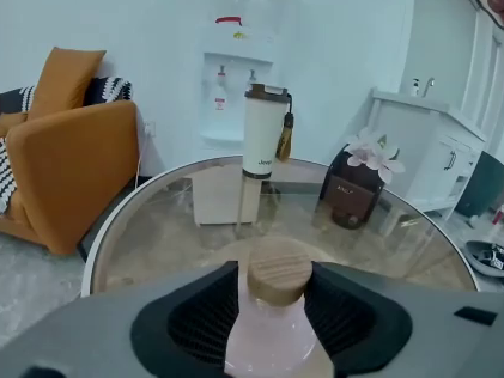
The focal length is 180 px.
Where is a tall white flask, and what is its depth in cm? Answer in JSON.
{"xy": [263, 140], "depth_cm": 35.8}
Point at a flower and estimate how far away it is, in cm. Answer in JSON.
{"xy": [372, 158], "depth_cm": 27.4}
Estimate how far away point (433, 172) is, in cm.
84.1
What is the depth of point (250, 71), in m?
0.59
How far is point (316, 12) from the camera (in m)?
0.78
